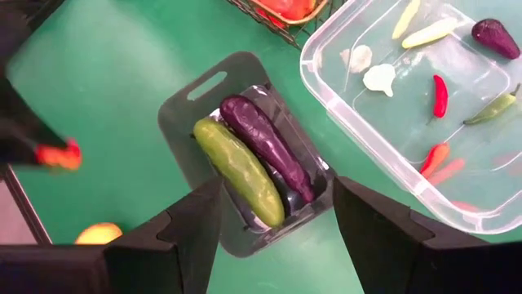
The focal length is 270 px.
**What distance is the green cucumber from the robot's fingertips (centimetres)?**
About 21.2 cm

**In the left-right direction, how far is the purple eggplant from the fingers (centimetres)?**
Left 0.5 cm

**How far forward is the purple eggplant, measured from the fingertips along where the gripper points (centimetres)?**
About 20.8 cm

